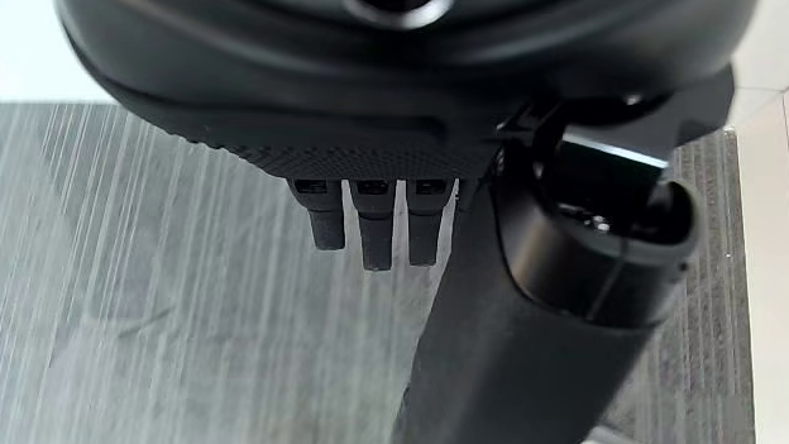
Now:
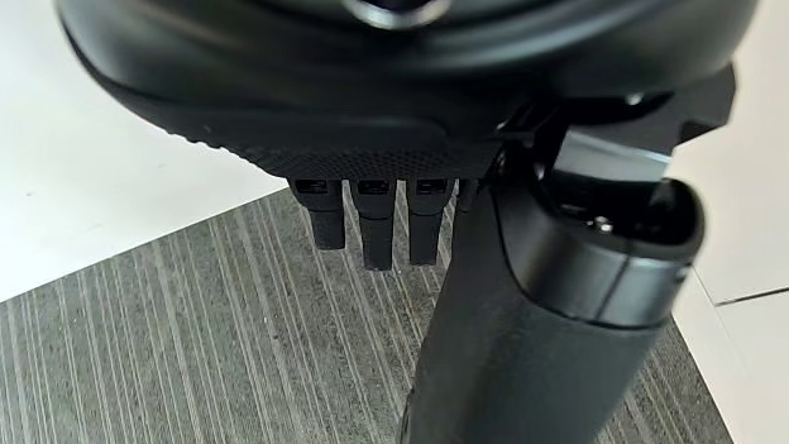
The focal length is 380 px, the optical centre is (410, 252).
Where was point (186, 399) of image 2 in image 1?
[268, 267]
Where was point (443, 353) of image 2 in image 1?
on the gripper
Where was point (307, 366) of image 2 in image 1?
[389, 287]
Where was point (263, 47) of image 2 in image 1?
on the gripper
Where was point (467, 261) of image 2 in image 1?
on the gripper
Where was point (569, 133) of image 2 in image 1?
on the gripper
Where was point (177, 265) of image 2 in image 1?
hidden
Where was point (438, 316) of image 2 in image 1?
on the gripper
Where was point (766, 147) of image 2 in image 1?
out of view
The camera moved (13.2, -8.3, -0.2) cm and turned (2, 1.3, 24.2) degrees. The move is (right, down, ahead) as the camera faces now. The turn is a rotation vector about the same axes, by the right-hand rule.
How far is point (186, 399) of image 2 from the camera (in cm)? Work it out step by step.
Match in image 1: (268, 267)
Lens distortion: small
With the camera's turn undone = (268, 267) rotated by (-2, -1.3, -24.2) degrees = (279, 340)
Shift in x = 279 - 186 = 93 px
Pixels from centre = 279 - 410 = -131 px
Depth = (focal length × move right - pixels from centre × move ahead) / shift = (380 × 13.2 - (-131) × (-0.2)) / 93 = (5016 - 26.2) / 93 = 4989.8 / 93 = 53.7 cm
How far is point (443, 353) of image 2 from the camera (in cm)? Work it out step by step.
Match in image 1: it moves with the camera, so can't triangulate
Depth by eye ≈ 8.1 cm
